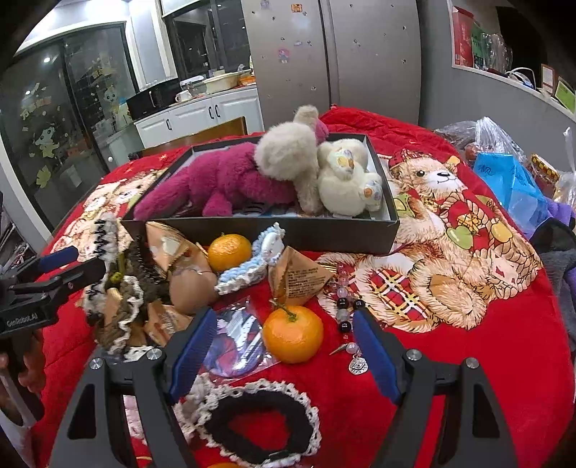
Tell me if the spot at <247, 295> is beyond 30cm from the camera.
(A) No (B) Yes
(A)
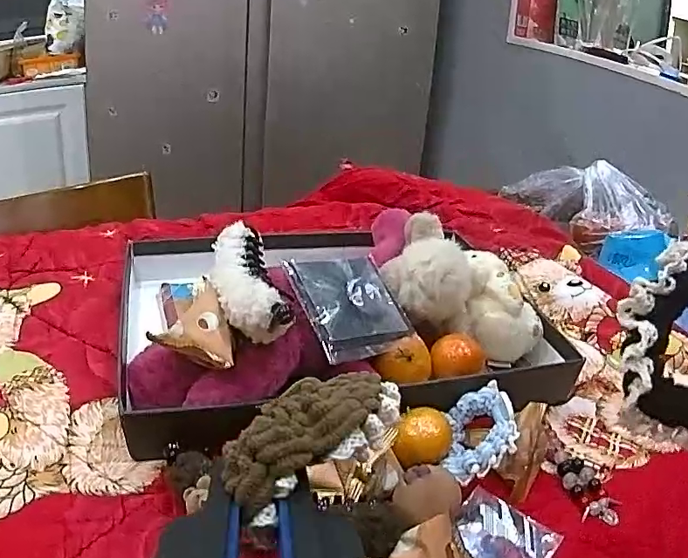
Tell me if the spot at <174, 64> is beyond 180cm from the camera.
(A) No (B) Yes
(A)
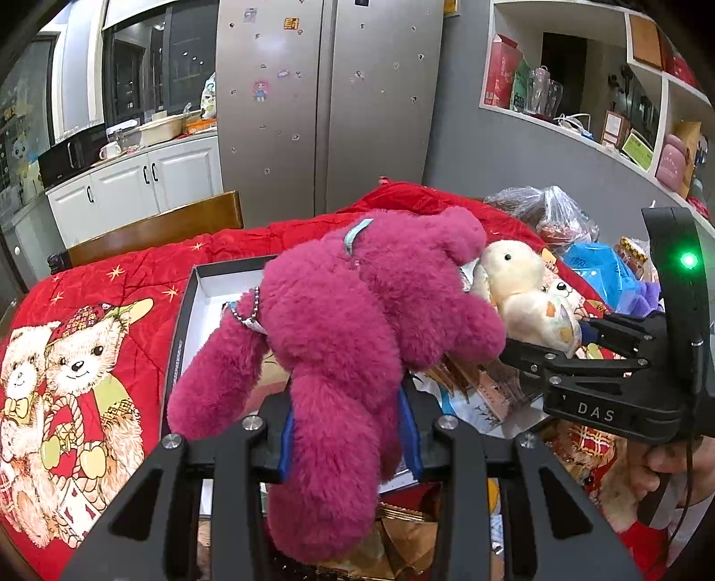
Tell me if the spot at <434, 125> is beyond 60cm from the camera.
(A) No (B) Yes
(B)
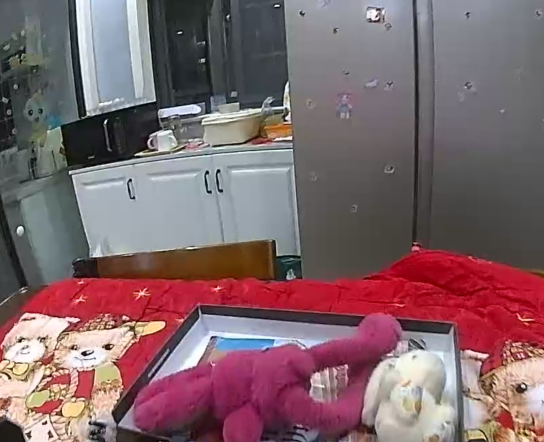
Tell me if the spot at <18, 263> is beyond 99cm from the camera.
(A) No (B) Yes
(B)
